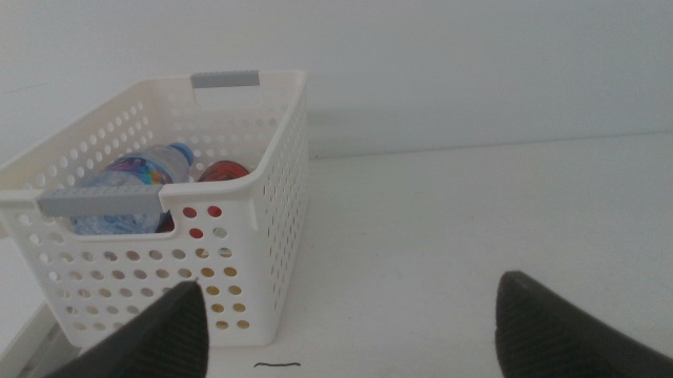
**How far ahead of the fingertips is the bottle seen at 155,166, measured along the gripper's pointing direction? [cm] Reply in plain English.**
Along where the gripper points, the separation between its tips and the bottle seen at 155,166 is 27.6 cm.

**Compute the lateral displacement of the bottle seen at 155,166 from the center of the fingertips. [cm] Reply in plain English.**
The left-right offset of the bottle seen at 155,166 with respect to the end effector is 15.3 cm to the left.

